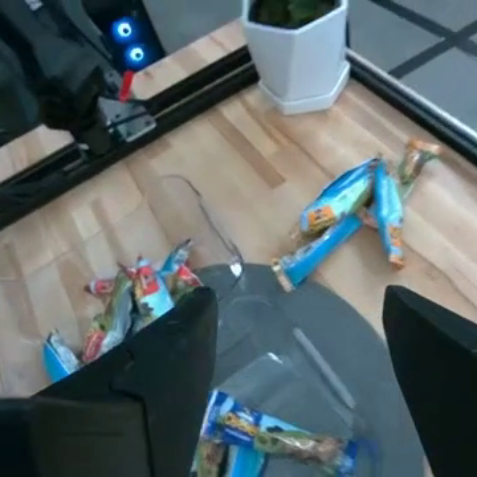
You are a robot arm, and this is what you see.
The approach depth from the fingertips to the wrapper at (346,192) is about 36.9 centimetres.
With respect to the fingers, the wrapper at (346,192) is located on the right.
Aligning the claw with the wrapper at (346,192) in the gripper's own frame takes 7.4 centimetres right and 6.9 centimetres down.
